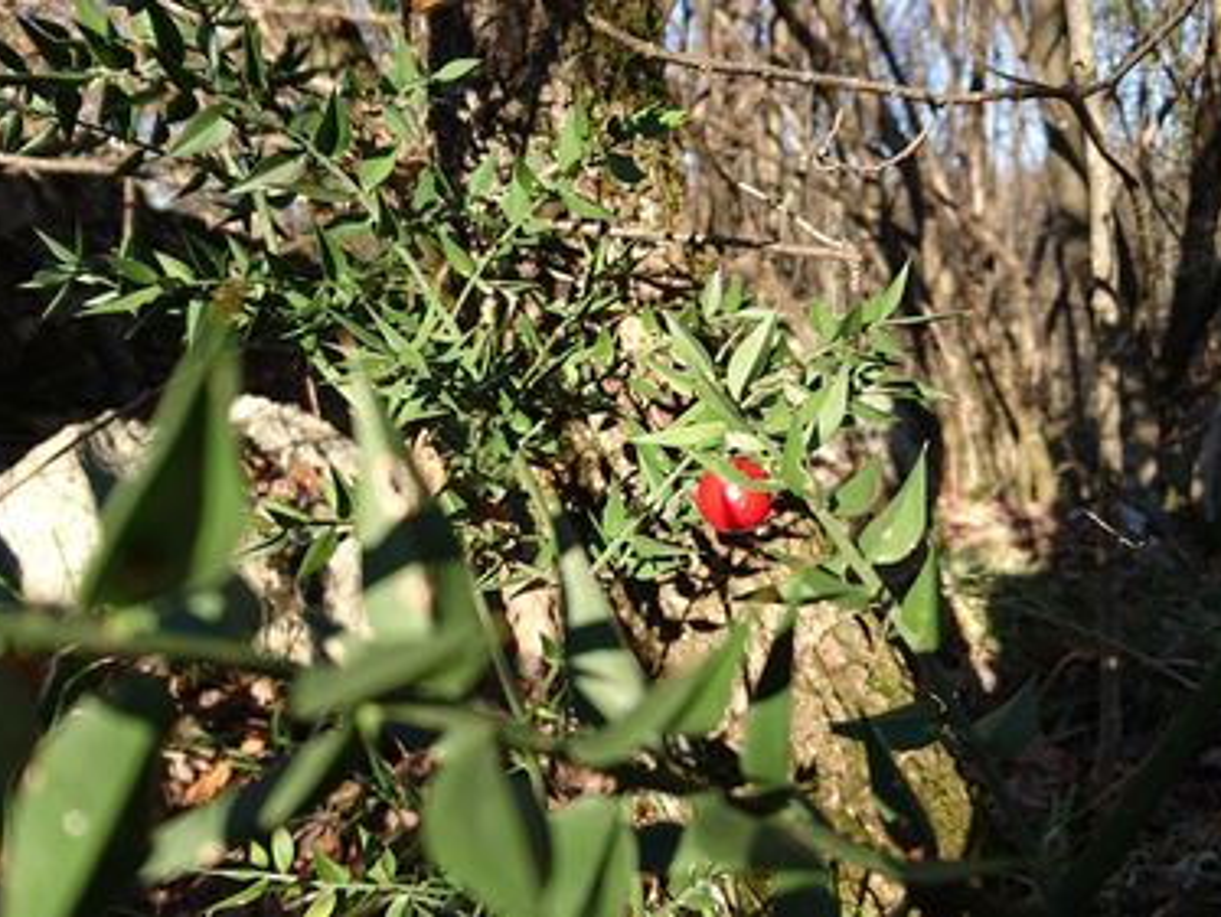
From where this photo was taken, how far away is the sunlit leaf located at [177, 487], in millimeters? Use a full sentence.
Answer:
The sunlit leaf located at [177, 487] has a depth from the camera of 166 mm.
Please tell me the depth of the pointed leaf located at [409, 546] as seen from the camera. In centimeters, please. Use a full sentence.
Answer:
From where the picture was taken, the pointed leaf located at [409, 546] is about 18.3 cm away.
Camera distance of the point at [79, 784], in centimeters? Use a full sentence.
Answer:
From the lens, the point at [79, 784] is about 17.3 cm away.
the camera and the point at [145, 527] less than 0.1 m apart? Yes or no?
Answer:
no
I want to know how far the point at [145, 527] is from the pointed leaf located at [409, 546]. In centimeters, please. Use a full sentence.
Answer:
Taking depth into account, the point at [145, 527] and the pointed leaf located at [409, 546] are 2.6 cm apart.
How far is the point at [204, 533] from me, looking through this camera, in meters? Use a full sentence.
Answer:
Looking through the camera, the point at [204, 533] is about 0.169 m away.
